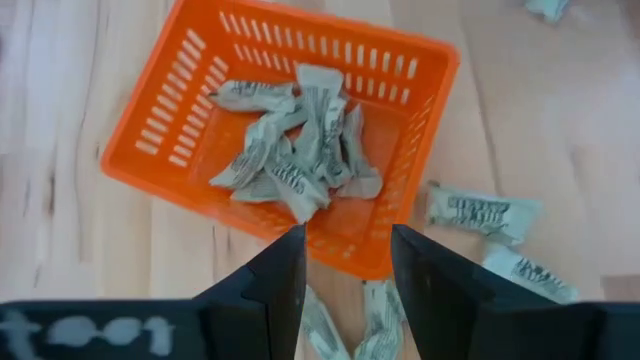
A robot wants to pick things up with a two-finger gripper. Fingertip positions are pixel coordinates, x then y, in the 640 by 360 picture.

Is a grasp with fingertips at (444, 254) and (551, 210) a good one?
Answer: No

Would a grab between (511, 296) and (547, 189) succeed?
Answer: Yes

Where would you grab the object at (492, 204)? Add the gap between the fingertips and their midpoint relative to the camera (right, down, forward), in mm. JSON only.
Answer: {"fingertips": [[487, 289], [506, 178]], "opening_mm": 63, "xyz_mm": [98, 28, 179]}

